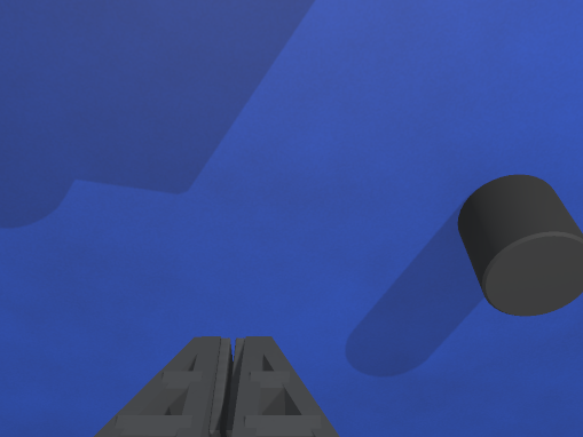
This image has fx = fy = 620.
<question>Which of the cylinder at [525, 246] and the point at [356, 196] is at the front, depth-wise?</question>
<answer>cylinder at [525, 246]</answer>
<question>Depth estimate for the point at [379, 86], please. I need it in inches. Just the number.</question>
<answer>5.9</answer>
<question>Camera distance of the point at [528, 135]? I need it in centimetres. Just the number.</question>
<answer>15.9</answer>
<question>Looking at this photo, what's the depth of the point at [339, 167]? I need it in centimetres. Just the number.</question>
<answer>16.3</answer>
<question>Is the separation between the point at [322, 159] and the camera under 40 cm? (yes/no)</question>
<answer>Yes.</answer>
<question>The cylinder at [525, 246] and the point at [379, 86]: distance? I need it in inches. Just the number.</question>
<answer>2.0</answer>
